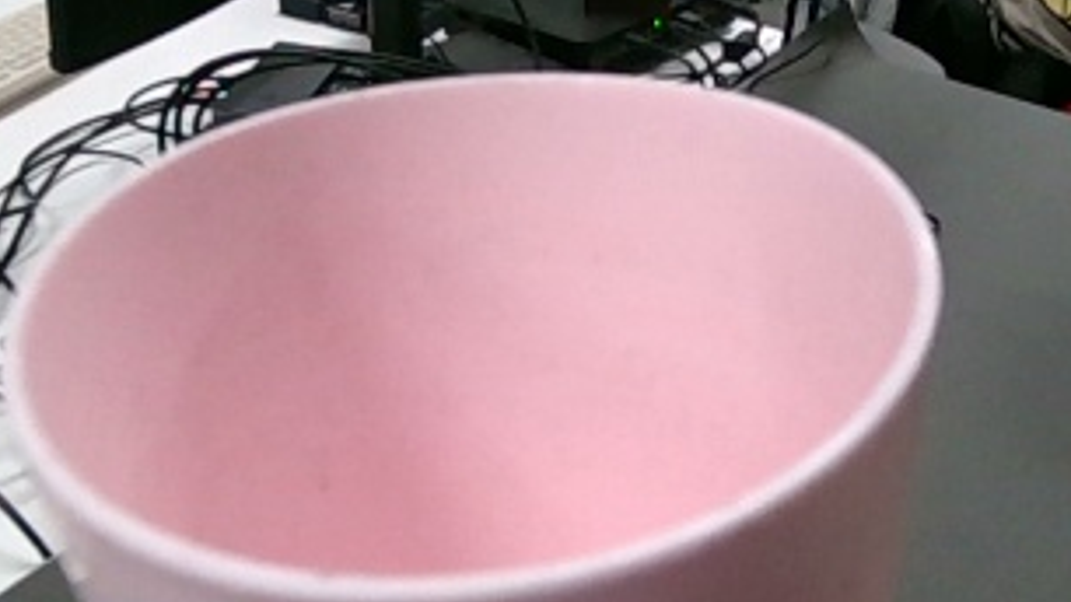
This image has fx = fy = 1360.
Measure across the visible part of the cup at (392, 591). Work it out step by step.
Physical size ≈ 5.6 cm
Edges: (78, 591), (890, 591)
Apparent size = 890 - 78 = 812 px
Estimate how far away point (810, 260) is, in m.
0.127
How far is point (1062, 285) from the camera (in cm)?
100.6
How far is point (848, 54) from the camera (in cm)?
135.4
